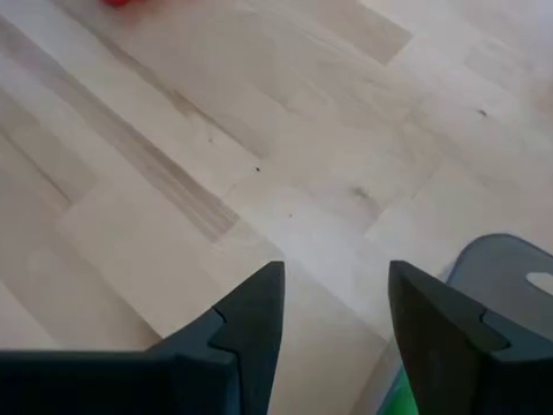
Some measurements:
Operator: Identify whichever of the point at column 212, row 145 and the point at column 81, row 302 lies farther from the camera.
Robot: the point at column 212, row 145
Operator: What's farther from the viewpoint: the point at column 60, row 318 or the point at column 403, row 128?
Robot: the point at column 403, row 128
Operator: Depth to the point at column 210, row 148, please. A rough figure will do.
Robot: 301 millimetres
Operator: Report the depth value at the point at column 485, row 186. A rough figure will do.
Robot: 281 millimetres
Operator: What distance separates the point at column 212, row 145 from the point at column 485, row 186? A rough figure will do.
Robot: 218 millimetres
Operator: What's the depth of the point at column 103, row 77 in this frame? A rough figure will do.
Robot: 333 millimetres
